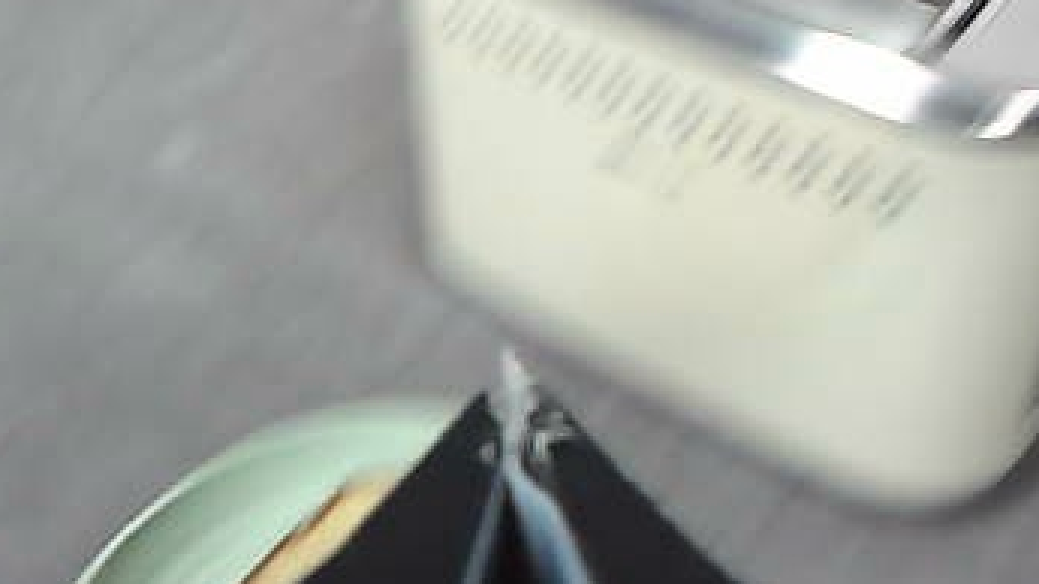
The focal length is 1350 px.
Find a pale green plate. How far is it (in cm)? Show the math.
Pixel: (185, 552)
Edges: (188, 479), (259, 561)
Size in the image = √((259 - 188)² + (561 - 479)²) = 108 px
Real size ≈ 3.8 cm
Distance = focal length · real size / size in the image = 1350 · 3.8 / 108 = 47.5 cm
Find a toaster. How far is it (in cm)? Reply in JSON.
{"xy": [781, 161], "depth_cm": 39.8}
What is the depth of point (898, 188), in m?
0.380
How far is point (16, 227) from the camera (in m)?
0.601
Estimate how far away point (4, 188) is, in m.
0.621
